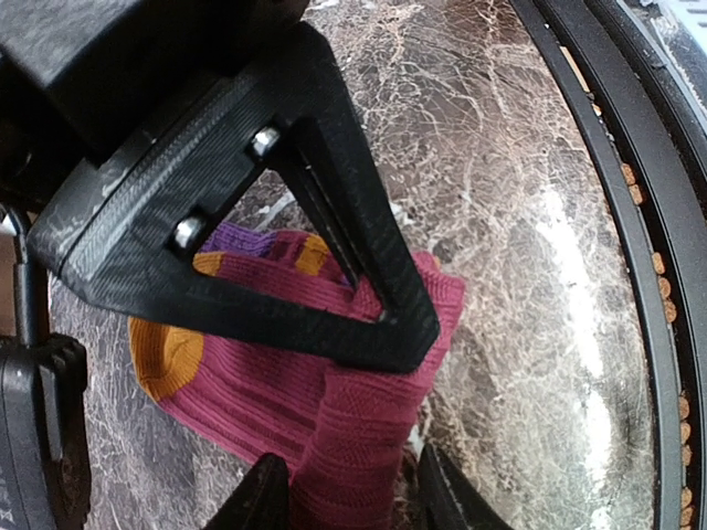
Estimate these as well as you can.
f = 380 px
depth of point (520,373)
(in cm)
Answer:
10.8
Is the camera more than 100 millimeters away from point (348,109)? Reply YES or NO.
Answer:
NO
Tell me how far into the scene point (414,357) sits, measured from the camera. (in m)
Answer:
0.091
